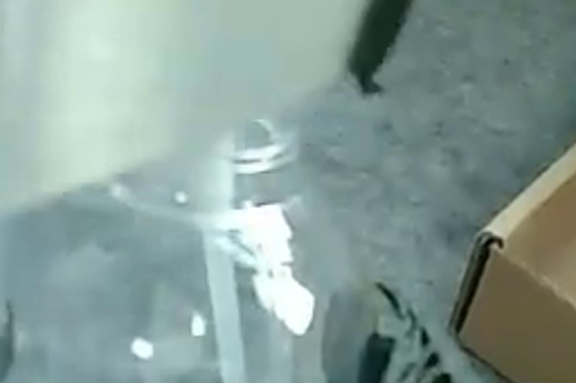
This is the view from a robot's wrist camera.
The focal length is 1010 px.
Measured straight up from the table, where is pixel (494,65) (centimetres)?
Its height is 0.0 cm.
